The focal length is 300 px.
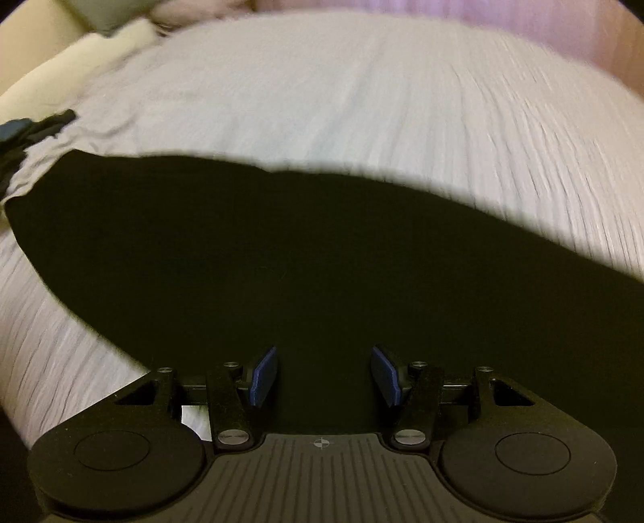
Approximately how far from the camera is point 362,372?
132 mm

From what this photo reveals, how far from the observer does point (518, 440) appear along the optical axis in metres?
0.05

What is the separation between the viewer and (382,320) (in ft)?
0.46

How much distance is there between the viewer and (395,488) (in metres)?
0.04

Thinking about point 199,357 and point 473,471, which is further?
point 199,357

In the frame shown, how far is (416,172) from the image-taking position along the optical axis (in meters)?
0.20

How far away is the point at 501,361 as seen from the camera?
124 millimetres

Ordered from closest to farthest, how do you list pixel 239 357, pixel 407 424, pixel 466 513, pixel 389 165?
1. pixel 466 513
2. pixel 407 424
3. pixel 239 357
4. pixel 389 165

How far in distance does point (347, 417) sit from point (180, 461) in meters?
0.09

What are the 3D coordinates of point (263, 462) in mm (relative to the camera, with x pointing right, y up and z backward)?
(-10, -36, -50)

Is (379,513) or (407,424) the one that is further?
(407,424)

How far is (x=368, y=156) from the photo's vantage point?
8.46 inches

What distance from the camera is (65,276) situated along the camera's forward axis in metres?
0.17

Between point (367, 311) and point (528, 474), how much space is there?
109 millimetres

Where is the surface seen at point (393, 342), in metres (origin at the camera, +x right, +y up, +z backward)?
(0.037, -0.031, -0.136)

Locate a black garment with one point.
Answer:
[322, 257]

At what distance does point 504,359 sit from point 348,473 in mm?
117
